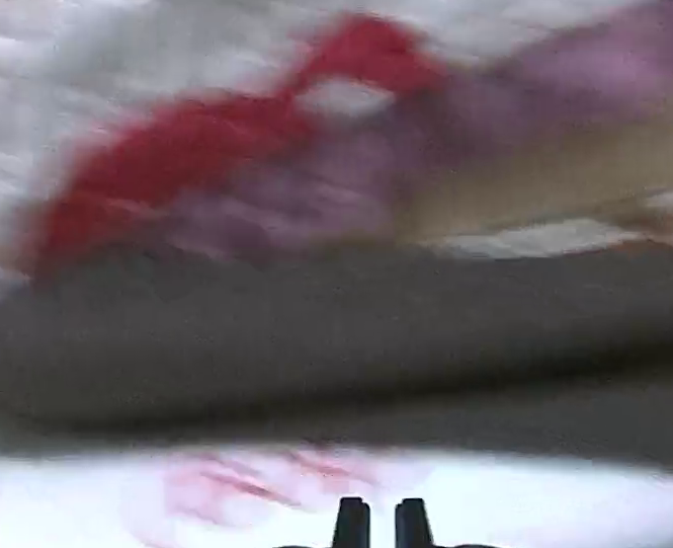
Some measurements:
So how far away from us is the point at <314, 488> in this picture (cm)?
about 25.5 cm
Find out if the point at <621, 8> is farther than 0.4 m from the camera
no
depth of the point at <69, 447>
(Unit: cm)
about 28.8 cm
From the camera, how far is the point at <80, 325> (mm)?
about 273 mm
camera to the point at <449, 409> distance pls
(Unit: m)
about 0.257 m
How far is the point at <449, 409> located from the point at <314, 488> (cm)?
about 5.4 cm
